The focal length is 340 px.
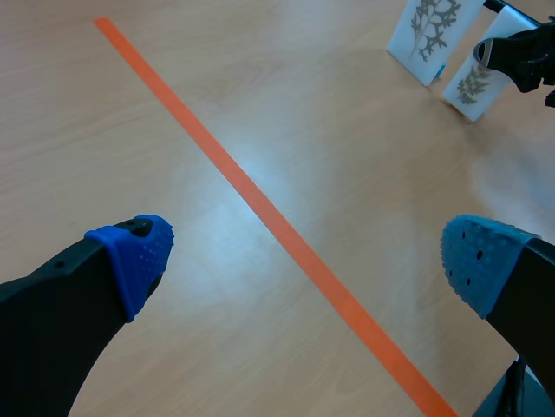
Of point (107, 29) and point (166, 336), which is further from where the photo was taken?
point (107, 29)

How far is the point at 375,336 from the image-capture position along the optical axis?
0.900ft

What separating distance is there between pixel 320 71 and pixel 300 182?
167 mm

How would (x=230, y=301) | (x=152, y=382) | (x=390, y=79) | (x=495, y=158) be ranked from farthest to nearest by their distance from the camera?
(x=390, y=79) → (x=495, y=158) → (x=230, y=301) → (x=152, y=382)

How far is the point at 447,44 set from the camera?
0.407 m

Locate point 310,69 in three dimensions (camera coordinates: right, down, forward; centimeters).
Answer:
(3.6, -17.8, 41.7)

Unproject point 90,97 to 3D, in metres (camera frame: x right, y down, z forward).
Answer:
(-0.202, -0.125, 0.359)

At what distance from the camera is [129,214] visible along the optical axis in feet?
0.985

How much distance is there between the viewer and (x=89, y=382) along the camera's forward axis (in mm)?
236

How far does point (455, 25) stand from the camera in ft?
1.287

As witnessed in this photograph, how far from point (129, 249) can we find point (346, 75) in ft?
1.304

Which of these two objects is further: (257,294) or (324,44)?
(324,44)

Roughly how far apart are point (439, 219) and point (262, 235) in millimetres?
177

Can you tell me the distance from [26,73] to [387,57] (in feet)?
1.403

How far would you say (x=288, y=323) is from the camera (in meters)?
0.272

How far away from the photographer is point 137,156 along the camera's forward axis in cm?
33.0

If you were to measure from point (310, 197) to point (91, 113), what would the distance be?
242 millimetres

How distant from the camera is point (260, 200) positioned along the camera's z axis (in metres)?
0.323

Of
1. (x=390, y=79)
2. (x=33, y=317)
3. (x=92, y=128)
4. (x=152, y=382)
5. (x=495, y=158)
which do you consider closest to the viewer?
(x=33, y=317)

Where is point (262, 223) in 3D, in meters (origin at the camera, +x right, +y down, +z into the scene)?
(-0.017, 0.008, 0.312)

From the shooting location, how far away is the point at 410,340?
0.276 m

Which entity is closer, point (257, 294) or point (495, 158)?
point (257, 294)

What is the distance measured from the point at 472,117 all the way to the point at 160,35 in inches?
15.51
